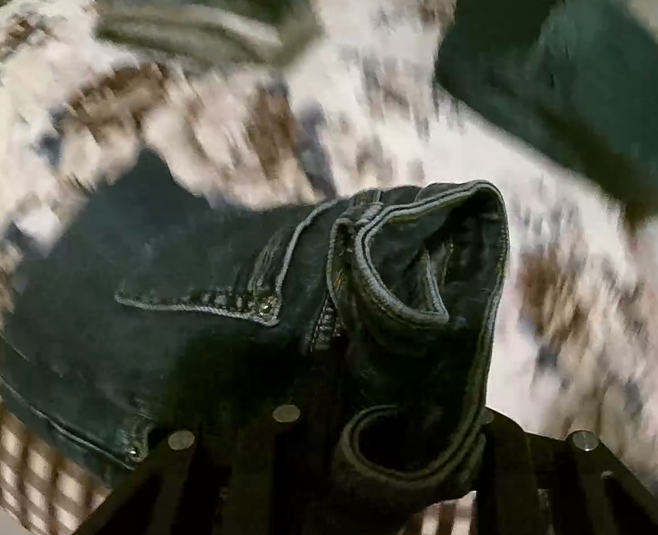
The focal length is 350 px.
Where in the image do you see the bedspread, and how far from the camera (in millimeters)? (219,121), 354 millimetres
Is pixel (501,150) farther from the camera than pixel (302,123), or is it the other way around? Pixel (501,150).
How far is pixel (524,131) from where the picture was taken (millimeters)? Around 474 millimetres.
